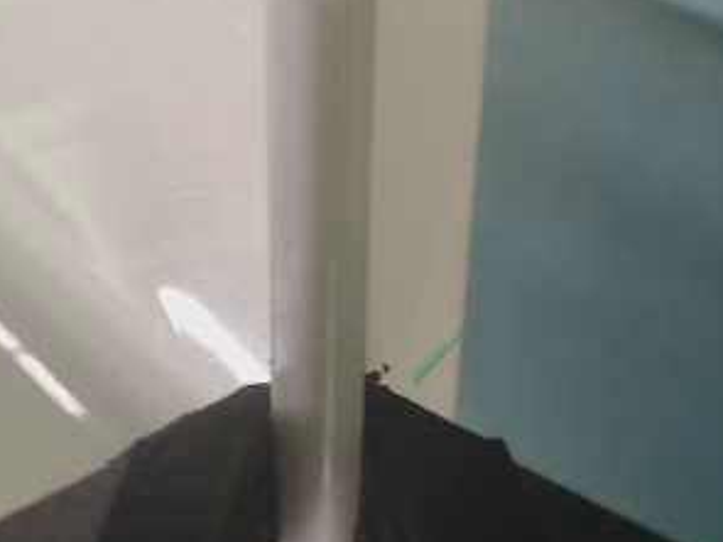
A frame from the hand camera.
The spot at pixel [670, 479] is how far from the camera? Report lengths in centimeters. A rough figure will do.
It's roughly 41 cm from the lens.

Does the spot at pixel [660, 3] appear closer to the camera than the spot at pixel [496, 229] in this picture?
yes

distance camera the spot at pixel [711, 398]
Report lengths in centimeters. A rough figure will do.
About 39 cm.

